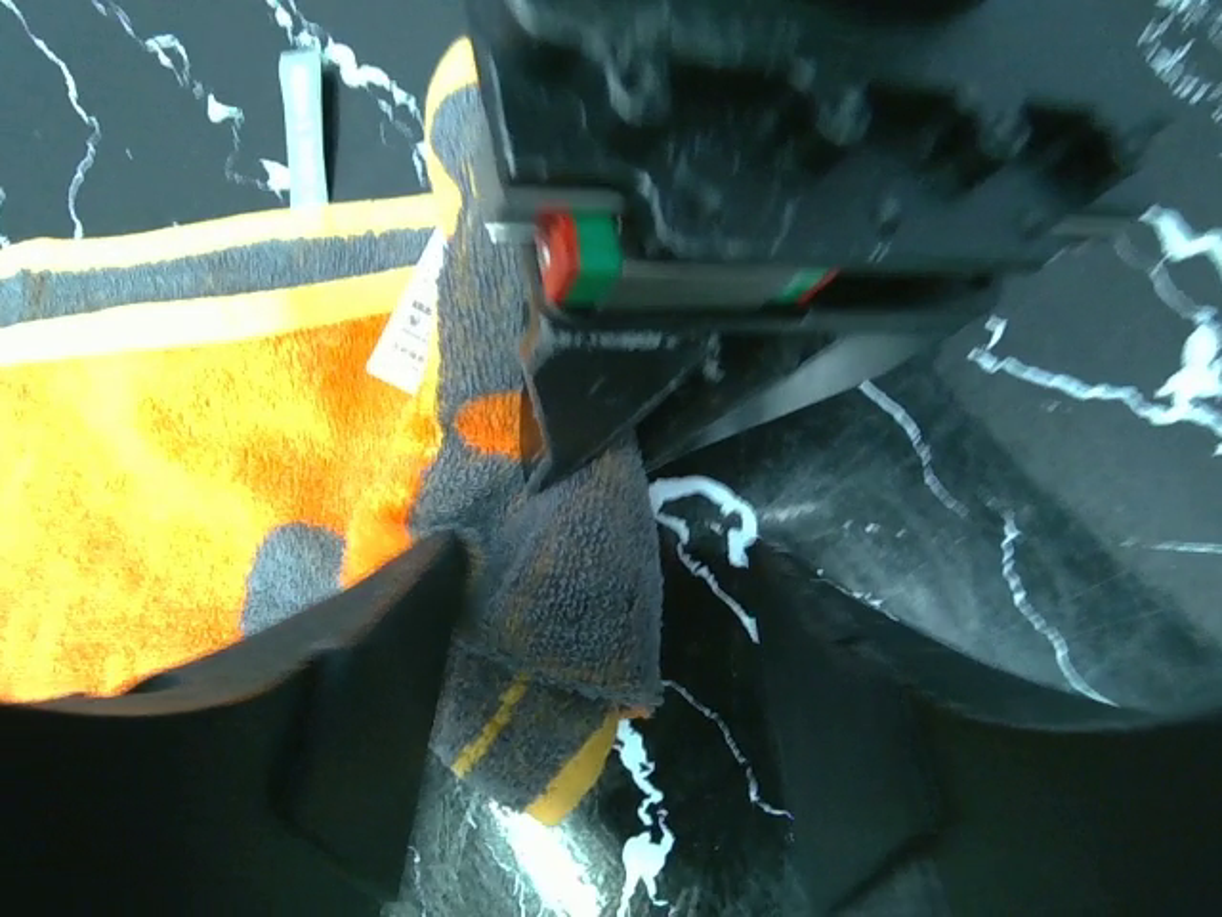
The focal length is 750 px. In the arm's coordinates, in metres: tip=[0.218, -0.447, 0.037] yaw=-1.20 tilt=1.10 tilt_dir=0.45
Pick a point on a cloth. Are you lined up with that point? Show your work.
Cloth: at (210, 467)
Where the gripper would land, going straight down: (604, 562)
Gap right in the image ≈ -0.105 m
Gap up in the image ≈ 0.026 m
Image right, in the arm's axes = (cos(yaw), sin(yaw)) = (cos(-1.20), sin(-1.20)) = (0.362, -0.932)
Image up, in the arm's axes = (-sin(yaw), cos(yaw)) = (0.932, 0.362)
Move = gap right · image right + gap up · image up = -0.105 · (0.362, -0.932) + 0.026 · (0.932, 0.362) = (-0.014, 0.107) m
Goal = tip + move = (0.218, -0.447) + (-0.014, 0.107) = (0.204, -0.340) m
Distance to move = √((-0.014)² + 0.107²) = 0.108 m
Lined up (within 0.02 m)? 0.108 ≥ 0.02, so no
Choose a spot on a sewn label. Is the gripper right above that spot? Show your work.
Sewn label: at (401, 354)
Where the gripper would land, going straight down: (604, 562)
Gap right in the image ≈ -0.056 m
Gap up in the image ≈ 0.054 m
Image right, in the arm's axes = (cos(yaw), sin(yaw)) = (cos(-1.20), sin(-1.20)) = (0.362, -0.932)
Image up, in the arm's axes = (-sin(yaw), cos(yaw)) = (0.932, 0.362)
Move = gap right · image right + gap up · image up = -0.056 · (0.362, -0.932) + 0.054 · (0.932, 0.362) = (0.030, 0.072) m
Goal = tip + move = (0.218, -0.447) + (0.030, 0.072) = (0.248, -0.375) m
Distance to move = √(0.030² + 0.072²) = 0.078 m
Lined up (within 0.02 m)? 0.078 ≥ 0.02, so no
